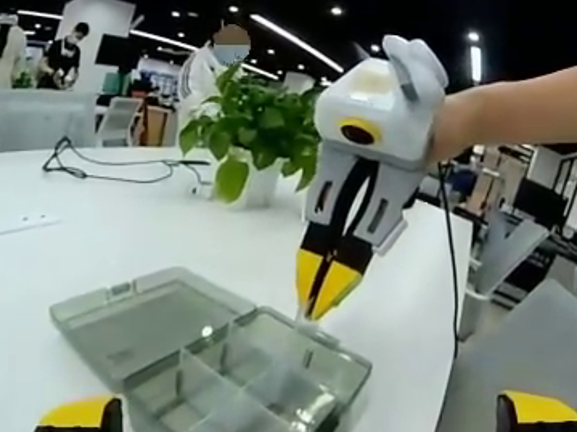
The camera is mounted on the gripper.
Estimate how far from the lens the box seen at (220, 383) is.
(1) 9 centimetres
(2) 4 centimetres
(3) 19 centimetres
Answer:
3
Estimate how far from the lens pixel (212, 349) is.
(1) 14 centimetres
(2) 25 centimetres
Answer:
2
Estimate how far from the lens pixel (539, 174) is.
(1) 65 centimetres
(2) 125 centimetres
(3) 241 centimetres
(4) 464 centimetres
Answer:
4
Estimate how far from the lens pixel (246, 243) is.
(1) 56 centimetres
(2) 107 centimetres
Answer:
1
Estimate how far from the lens pixel (389, 190) is.
(1) 23 centimetres
(2) 36 centimetres
Answer:
1
Estimate how far from the lens pixel (134, 18) is.
(1) 458 centimetres
(2) 233 centimetres
(3) 119 centimetres
Answer:
1
Range to pixel (282, 39)?
(1) 508 centimetres
(2) 800 centimetres
Answer:
1
